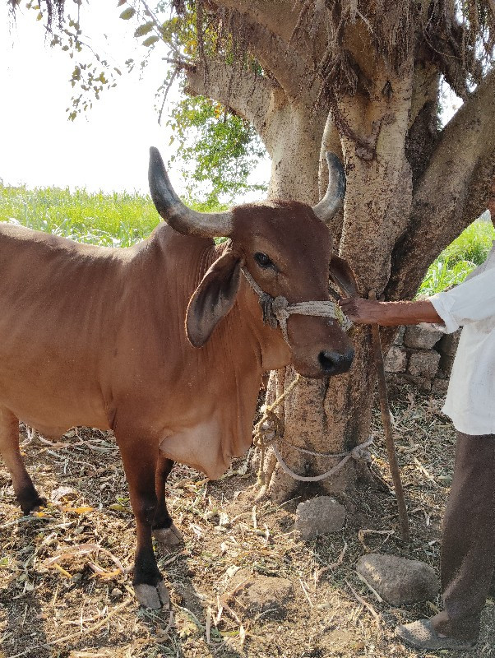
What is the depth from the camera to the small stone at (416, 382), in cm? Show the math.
Edge pixels: (401, 379), (431, 387)
Physical size across the line of sight ≈ 29.5 cm
Size in pixels = √((431 - 401)² + (387 - 379)²) = 31 px
Focal length ≈ 550 px
Distance from the camera = focal length × physical size / size in pixels = 550 × 29.5 / 31 = 523.4 cm
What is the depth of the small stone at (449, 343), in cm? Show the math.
Edge pixels: (459, 331), (453, 357)
Physical size across the line of sight ≈ 25.2 cm
Size in pixels = √((459 - 453)² + (357 - 331)²) = 27 px
Distance from the camera = focal length × physical size / size in pixels = 550 × 25.2 / 27 = 513.3 cm
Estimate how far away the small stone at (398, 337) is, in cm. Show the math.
Edge pixels: (401, 326), (397, 346)
Physical size across the line of sight ≈ 19.0 cm
Size in pixels = √((401 - 397)² + (346 - 326)²) = 20 px
Distance from the camera = focal length × physical size / size in pixels = 550 × 19.0 / 20 = 522.5 cm
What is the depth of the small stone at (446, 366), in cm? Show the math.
Edge pixels: (447, 355), (443, 379)
Physical size across the line of sight ≈ 22.9 cm
Size in pixels = √((447 - 443)² + (379 - 355)²) = 24 px
Distance from the camera = focal length × physical size / size in pixels = 550 × 22.9 / 24 = 524.8 cm
